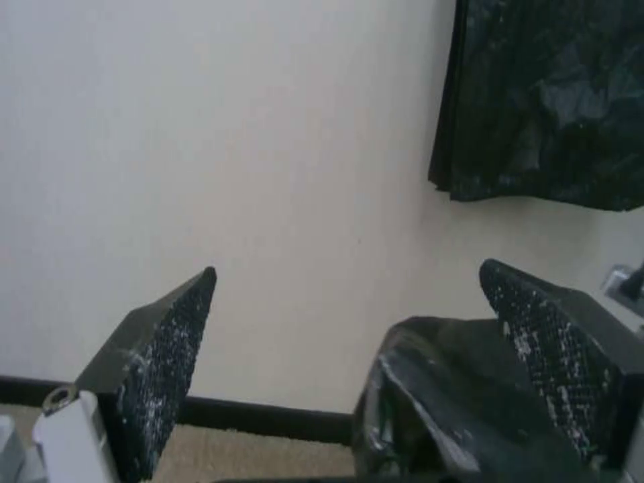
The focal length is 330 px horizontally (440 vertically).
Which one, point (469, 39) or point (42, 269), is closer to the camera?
point (469, 39)

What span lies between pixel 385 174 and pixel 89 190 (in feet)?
1.716

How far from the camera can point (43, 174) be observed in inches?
22.89

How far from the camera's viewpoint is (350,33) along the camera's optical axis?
47.0 cm

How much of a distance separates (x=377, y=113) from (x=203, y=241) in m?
0.344

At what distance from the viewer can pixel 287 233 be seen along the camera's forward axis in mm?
574

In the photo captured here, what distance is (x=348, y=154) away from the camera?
0.525m

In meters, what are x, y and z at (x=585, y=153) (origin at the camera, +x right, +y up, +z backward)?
(0.359, 0.094, -0.440)

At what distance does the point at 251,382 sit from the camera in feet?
2.198

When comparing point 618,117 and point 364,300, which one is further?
point 364,300

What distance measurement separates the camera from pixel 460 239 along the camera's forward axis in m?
0.552

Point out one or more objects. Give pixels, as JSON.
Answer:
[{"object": "bag", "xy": [463, 402]}]

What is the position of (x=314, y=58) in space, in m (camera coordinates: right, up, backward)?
(-0.008, 0.209, -0.486)

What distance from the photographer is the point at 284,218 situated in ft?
1.859

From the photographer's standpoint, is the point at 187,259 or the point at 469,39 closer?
the point at 469,39

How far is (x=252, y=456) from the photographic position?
66.0 cm

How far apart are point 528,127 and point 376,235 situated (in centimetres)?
25.0

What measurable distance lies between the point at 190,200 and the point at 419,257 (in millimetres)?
406
